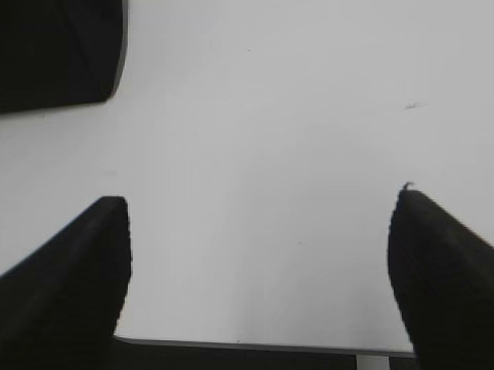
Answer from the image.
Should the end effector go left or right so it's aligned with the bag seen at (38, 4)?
Left.

